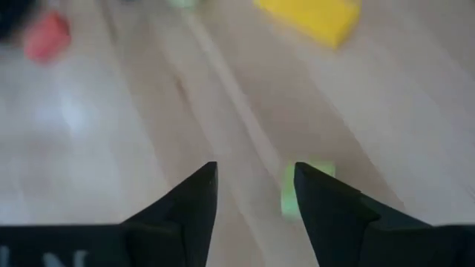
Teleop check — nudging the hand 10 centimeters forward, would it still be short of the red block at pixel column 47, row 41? yes
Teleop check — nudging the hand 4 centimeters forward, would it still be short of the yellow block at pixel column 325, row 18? yes
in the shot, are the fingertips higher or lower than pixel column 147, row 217 higher
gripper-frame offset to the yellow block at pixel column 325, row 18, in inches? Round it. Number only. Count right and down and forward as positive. (2, -3, 3)
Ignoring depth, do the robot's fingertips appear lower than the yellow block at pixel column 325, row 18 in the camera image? yes
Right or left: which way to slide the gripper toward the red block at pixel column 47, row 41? left
